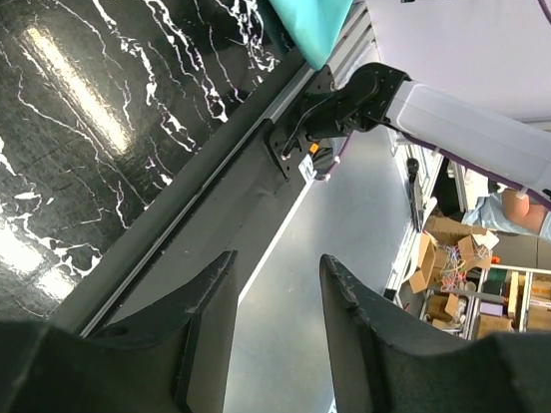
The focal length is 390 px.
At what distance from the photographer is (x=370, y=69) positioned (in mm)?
473

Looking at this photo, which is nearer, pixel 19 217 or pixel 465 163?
pixel 19 217

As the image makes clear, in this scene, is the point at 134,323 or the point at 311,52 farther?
the point at 311,52

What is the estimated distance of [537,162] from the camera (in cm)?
36.9

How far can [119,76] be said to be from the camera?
0.337 meters

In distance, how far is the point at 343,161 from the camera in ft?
2.202

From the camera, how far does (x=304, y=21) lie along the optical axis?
1.683ft

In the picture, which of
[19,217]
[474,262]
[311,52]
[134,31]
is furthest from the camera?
[474,262]

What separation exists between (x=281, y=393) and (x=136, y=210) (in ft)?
1.164

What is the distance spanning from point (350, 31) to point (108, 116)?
50.2 cm

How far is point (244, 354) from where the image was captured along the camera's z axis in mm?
481

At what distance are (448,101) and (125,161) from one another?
343 mm

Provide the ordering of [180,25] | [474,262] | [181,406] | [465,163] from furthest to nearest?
[474,262] → [465,163] → [180,25] → [181,406]

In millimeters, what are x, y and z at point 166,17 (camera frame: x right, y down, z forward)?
(-105, -181, 373)

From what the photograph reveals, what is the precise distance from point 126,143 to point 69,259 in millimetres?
110

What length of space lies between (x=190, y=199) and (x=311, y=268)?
26.2cm

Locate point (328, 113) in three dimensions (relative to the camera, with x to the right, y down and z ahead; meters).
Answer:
(0.071, -0.123, 0.512)

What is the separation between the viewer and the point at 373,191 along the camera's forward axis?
0.780 m

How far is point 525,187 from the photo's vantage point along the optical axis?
1.267ft

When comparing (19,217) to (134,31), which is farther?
(134,31)

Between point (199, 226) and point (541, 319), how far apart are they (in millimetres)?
4374

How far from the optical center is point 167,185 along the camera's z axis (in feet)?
1.256

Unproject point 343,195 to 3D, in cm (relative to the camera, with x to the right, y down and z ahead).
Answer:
(11.9, -2.0, 67.6)
